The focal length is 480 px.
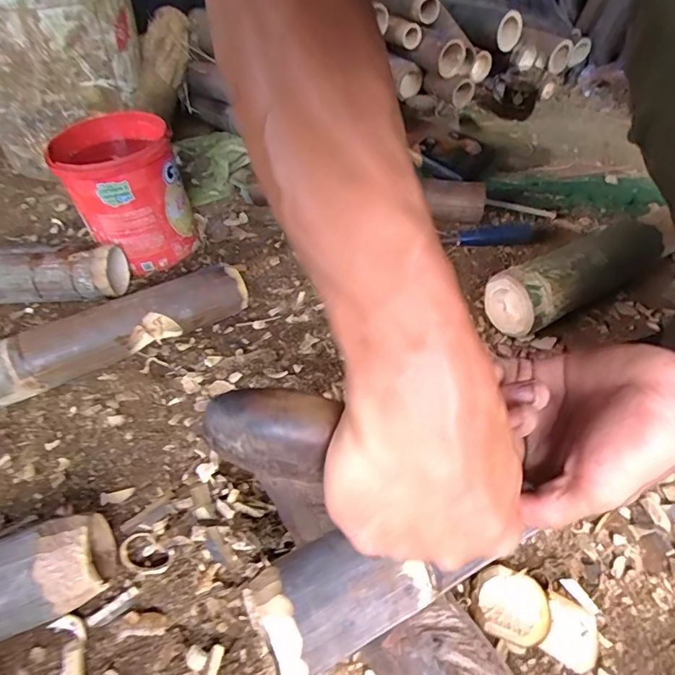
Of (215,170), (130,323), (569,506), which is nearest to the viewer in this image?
(569,506)

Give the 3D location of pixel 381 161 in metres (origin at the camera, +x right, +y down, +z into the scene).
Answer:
(0.017, -0.069, 0.188)

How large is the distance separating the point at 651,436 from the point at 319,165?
19.6cm

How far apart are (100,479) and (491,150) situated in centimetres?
75.6

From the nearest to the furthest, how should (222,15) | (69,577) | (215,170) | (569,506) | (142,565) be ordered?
(222,15) < (569,506) < (69,577) < (142,565) < (215,170)

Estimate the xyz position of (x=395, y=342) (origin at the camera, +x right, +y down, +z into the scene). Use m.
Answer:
(0.022, 0.002, 0.178)

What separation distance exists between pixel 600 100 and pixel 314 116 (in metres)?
1.19

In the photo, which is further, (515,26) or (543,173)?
(515,26)

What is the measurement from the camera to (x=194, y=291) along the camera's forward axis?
1.671ft

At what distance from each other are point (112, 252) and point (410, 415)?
503mm

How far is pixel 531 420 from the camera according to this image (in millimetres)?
255

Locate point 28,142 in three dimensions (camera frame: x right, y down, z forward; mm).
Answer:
(-465, -293, 719)

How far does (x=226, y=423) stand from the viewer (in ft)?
0.67

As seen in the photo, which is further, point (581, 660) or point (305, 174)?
point (581, 660)

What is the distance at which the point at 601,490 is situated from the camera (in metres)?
0.23

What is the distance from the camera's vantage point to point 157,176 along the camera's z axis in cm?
55.8

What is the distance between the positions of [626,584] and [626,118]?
3.282 feet

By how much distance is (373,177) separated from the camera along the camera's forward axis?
0.19 metres

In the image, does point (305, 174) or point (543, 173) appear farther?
point (543, 173)

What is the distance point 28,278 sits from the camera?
21.47 inches

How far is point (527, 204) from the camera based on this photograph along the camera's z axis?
2.435ft

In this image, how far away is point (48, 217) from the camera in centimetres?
69.9

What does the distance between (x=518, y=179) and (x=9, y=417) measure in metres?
0.78
